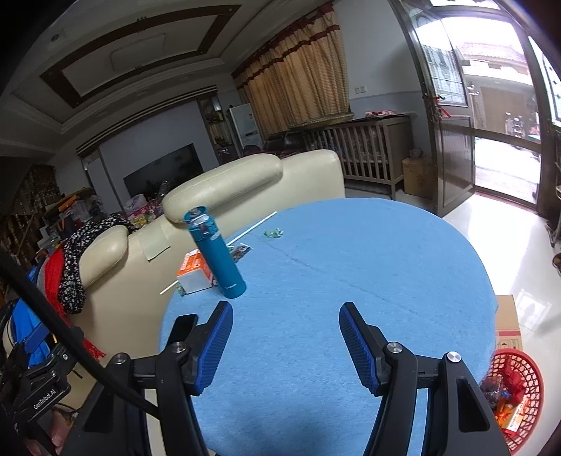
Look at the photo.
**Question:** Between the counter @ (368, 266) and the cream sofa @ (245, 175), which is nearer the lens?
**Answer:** The counter.

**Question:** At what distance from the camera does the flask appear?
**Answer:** 0.466m.

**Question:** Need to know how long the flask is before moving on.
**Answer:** 0.244m.

